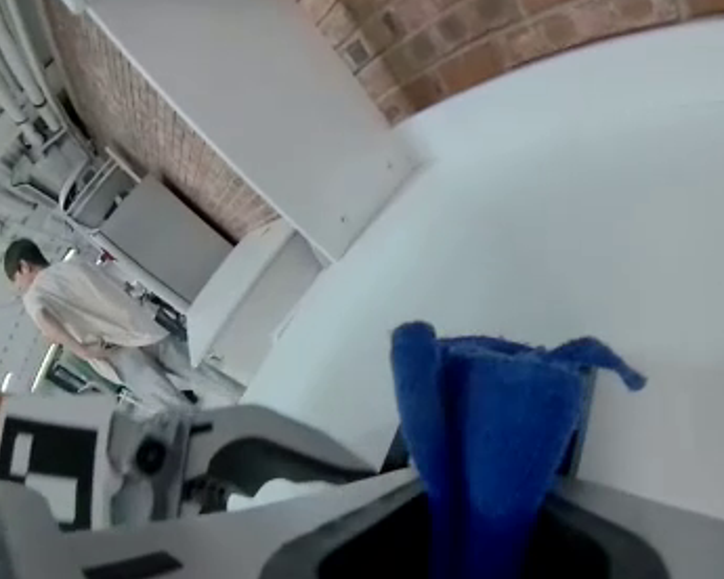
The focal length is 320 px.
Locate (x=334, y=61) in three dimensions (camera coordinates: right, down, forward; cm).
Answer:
(-6.4, -35.6, 46.7)

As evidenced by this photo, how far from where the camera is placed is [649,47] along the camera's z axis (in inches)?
6.97

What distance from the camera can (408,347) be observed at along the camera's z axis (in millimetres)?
88

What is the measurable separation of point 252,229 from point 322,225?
147.4 cm

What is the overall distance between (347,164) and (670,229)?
446mm

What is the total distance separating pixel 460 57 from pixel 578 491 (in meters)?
0.533

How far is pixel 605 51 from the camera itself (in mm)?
214

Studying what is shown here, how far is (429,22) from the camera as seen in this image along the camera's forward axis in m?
0.388

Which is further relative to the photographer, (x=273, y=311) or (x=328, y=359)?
(x=273, y=311)

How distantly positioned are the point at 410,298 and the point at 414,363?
21.6 centimetres

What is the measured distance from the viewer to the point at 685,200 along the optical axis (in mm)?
138

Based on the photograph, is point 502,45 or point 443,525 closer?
point 443,525

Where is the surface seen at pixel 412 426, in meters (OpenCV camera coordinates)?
(0.012, 0.037, 0.080)

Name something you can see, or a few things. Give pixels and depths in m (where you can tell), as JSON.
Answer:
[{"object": "person", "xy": [72, 301]}, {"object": "folded blue cloth", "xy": [479, 410], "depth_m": 0.069}]

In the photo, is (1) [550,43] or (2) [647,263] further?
(1) [550,43]

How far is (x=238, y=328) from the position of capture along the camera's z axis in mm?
1000

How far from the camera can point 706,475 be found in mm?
64

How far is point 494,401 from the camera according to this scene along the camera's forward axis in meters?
0.067
